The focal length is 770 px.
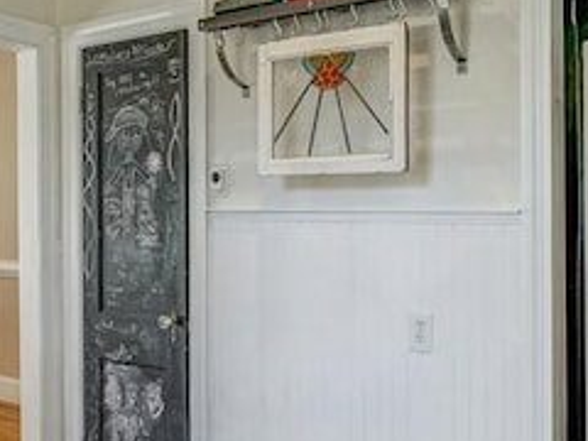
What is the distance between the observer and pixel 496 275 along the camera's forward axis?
2192 mm

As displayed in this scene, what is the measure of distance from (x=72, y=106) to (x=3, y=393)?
2841mm

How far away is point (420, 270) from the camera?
2340 millimetres

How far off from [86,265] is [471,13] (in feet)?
6.37

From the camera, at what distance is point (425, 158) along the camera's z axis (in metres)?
2.33

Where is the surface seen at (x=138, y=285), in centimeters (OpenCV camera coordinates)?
(-62, 26, 313)

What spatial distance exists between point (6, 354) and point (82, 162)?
2588 millimetres

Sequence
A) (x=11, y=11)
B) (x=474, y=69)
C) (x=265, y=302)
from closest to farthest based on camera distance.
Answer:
(x=474, y=69) → (x=265, y=302) → (x=11, y=11)

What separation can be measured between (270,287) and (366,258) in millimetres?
410

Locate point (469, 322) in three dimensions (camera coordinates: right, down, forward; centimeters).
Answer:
(52, 30, 224)

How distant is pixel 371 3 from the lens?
2388 mm

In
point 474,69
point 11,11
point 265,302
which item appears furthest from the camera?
point 11,11

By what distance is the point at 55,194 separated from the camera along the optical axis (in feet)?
11.1

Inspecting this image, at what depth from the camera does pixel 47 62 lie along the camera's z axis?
3357 mm

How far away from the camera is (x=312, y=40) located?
8.05 ft

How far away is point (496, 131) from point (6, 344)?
4.22 metres

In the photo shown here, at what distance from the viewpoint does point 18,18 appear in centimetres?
323

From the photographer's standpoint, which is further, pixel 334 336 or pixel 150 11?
pixel 150 11

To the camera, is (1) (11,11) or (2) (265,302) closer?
(2) (265,302)

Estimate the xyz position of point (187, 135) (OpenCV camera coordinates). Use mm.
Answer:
(-398, -318, 2939)

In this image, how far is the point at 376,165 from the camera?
7.65 feet

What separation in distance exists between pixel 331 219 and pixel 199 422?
976 mm
